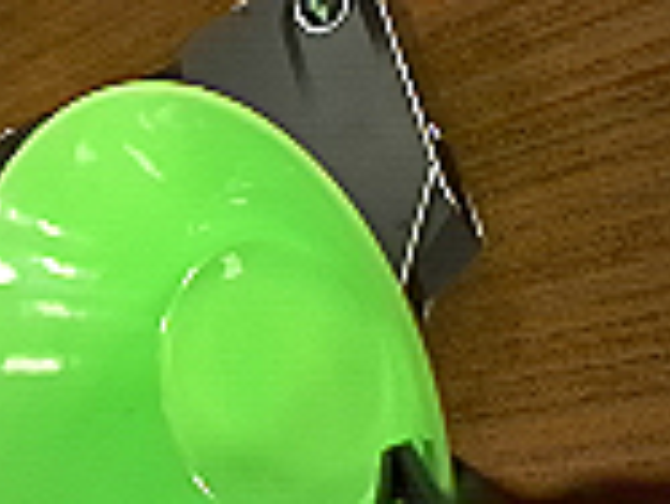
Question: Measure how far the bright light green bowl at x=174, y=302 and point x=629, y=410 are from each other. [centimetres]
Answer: 71.3cm

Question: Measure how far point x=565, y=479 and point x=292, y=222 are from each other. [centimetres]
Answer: 75.2cm

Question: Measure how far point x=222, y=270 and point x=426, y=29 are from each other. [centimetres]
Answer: 66.7cm

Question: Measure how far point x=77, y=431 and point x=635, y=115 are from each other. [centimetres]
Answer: 71.5cm

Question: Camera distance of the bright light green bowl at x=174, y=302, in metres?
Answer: 0.190m

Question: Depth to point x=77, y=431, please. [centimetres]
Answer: 17.5cm

